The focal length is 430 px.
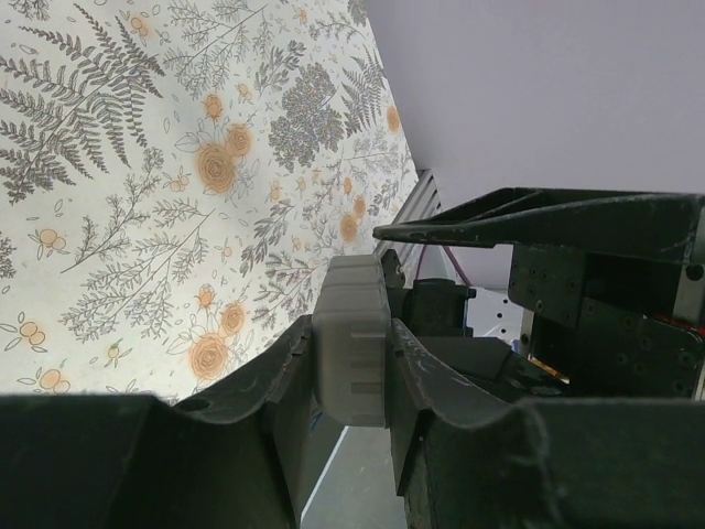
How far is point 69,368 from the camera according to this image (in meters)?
0.293

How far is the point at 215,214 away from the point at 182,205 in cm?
3.5

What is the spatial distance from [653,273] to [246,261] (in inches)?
13.51

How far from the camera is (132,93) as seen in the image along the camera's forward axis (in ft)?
1.076

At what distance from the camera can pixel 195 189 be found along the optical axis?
1.234ft

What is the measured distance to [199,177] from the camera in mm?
379

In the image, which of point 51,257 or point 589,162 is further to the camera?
point 589,162

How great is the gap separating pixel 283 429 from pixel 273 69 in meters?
0.454

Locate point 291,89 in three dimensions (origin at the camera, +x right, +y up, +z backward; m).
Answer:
(-0.070, 0.199, -0.478)

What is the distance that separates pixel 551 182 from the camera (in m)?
0.720

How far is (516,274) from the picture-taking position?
8.96 inches

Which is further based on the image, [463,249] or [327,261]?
[463,249]

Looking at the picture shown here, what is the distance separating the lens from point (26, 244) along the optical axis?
0.891ft

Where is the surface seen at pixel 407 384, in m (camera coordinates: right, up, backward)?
(0.011, -0.023, -0.085)

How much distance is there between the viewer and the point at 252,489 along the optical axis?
62 millimetres

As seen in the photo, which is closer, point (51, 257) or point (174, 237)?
point (51, 257)

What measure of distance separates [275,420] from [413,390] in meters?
0.027

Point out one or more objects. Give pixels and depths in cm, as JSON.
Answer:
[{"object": "grey weekly pill organizer", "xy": [350, 331], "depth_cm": 12.2}]
